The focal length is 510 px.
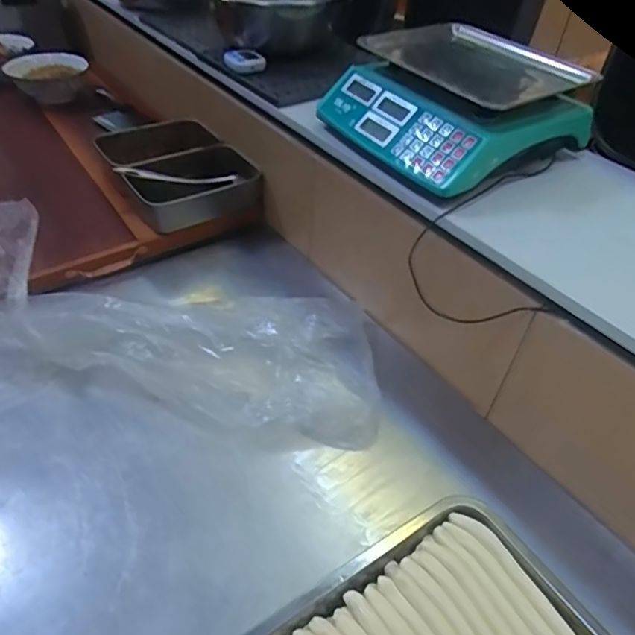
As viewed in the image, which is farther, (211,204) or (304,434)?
(211,204)

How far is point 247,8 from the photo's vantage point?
0.88m

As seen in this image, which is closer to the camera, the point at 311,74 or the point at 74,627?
the point at 74,627

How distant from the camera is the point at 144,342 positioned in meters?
0.68

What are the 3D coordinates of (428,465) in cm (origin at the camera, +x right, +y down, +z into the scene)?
(13.8, 18.4, 63.3)

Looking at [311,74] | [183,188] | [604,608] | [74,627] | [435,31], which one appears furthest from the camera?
[311,74]

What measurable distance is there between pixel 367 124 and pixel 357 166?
6.1 cm

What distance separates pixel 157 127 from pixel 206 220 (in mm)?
271

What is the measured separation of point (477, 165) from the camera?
23.72 inches

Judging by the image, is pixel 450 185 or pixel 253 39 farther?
pixel 253 39

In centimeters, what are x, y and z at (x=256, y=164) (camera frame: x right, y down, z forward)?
(-11.4, -28.5, 94.8)

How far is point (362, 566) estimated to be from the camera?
1.580ft

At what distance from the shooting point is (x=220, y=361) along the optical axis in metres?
0.66

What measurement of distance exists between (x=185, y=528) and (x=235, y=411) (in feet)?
0.48

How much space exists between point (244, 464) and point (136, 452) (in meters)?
0.14

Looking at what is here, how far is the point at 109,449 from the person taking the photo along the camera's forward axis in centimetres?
62.6

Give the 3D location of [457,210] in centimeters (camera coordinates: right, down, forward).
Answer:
(16.7, -12.7, 60.8)

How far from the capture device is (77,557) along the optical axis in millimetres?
525

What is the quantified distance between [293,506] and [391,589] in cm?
14.2

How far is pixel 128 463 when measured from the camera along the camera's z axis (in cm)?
61.4

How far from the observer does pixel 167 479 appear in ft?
1.97

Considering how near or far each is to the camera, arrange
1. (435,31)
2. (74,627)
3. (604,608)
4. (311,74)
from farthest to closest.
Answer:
(311,74) > (435,31) > (604,608) > (74,627)

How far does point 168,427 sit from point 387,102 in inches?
20.39
